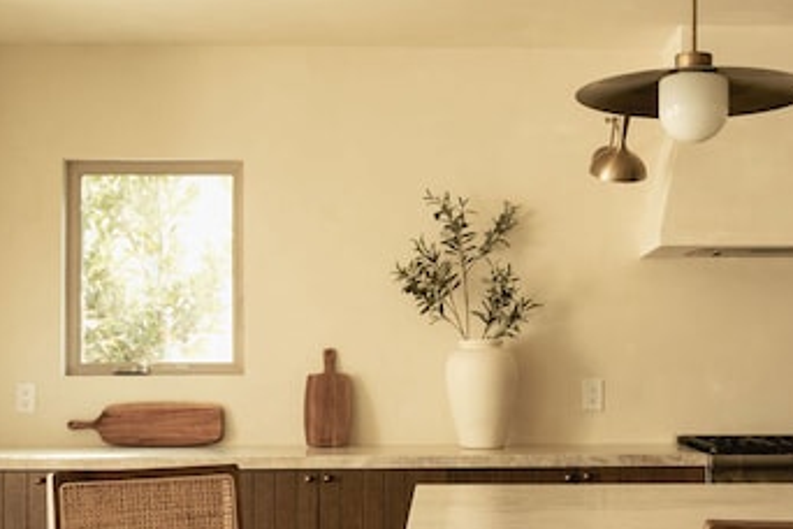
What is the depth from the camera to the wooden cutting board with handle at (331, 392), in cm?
522.7
